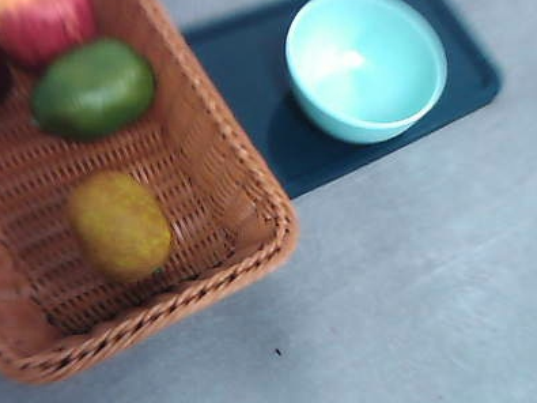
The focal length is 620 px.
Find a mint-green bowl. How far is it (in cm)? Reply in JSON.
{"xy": [365, 63], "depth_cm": 52.2}
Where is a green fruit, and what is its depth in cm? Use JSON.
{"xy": [94, 89], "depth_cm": 40.4}
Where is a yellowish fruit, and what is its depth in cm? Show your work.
Location: (120, 225)
Edge pixels: (92, 174), (148, 277)
Size in pixels = √((148 - 92)² + (277 - 174)²) = 117 px
Physical size ≈ 7.2 cm
Depth = focal length · physical size / size in pixels = 620 · 7.2 / 117 = 38.2 cm
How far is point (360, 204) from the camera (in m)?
0.491
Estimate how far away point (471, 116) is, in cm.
54.9
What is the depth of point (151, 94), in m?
0.431
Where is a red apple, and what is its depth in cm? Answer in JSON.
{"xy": [34, 4], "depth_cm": 39.3}
